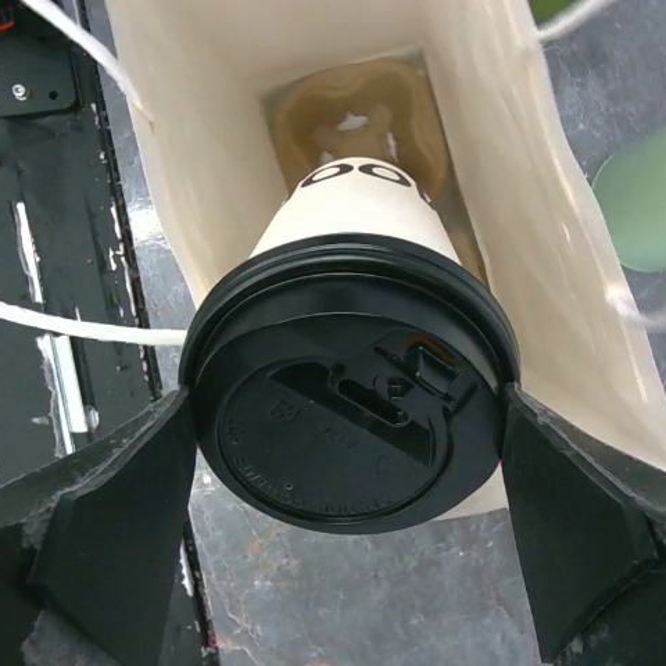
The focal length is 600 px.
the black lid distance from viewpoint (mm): 132
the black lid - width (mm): 75
